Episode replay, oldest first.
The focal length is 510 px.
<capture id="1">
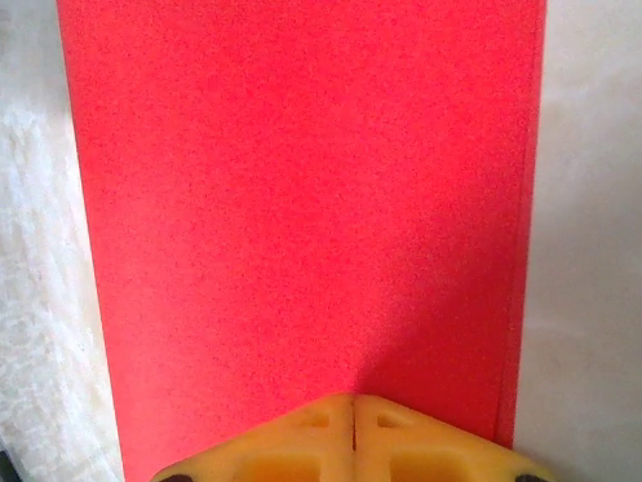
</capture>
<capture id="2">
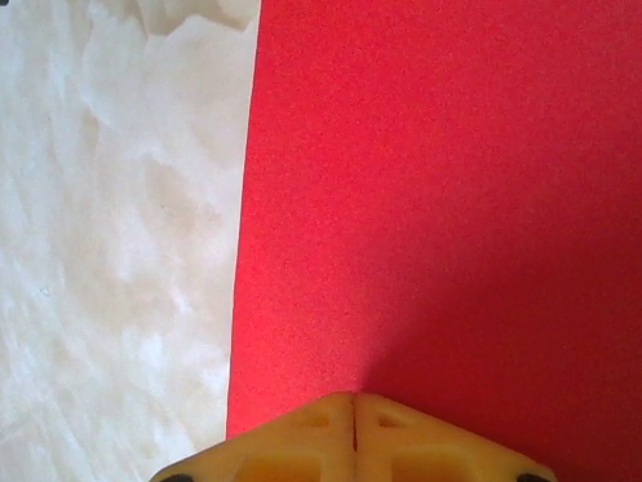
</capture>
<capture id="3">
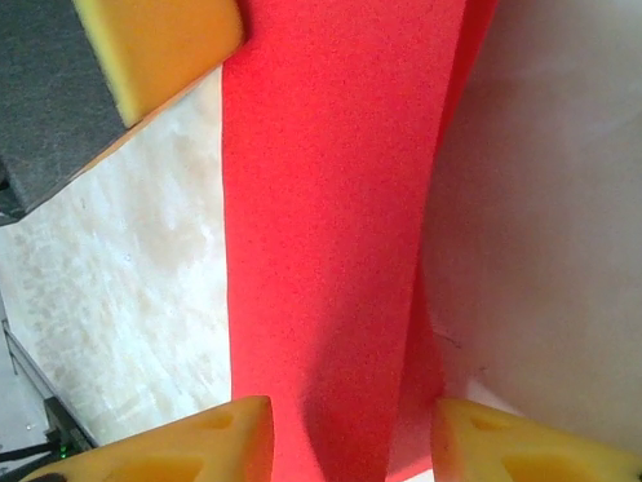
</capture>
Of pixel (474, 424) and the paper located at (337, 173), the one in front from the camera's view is pixel (474, 424).
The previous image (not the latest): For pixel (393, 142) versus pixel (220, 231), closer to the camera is pixel (393, 142).
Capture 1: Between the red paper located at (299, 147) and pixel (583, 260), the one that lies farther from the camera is the red paper located at (299, 147).
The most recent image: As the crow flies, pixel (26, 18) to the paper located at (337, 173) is 72 millimeters.
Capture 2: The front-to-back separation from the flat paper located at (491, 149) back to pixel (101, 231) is 81 millimeters.
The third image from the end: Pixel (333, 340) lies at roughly 95 millimeters from the camera.
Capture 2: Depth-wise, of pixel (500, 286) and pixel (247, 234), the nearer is pixel (500, 286).
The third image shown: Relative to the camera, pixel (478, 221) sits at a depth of 94 millimeters.
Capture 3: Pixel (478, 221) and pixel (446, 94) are 24 millimeters apart.
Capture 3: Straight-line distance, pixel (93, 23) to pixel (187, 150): 70 millimeters.
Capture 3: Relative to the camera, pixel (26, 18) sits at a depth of 107 millimeters.
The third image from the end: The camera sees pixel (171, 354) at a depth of 151 millimeters.
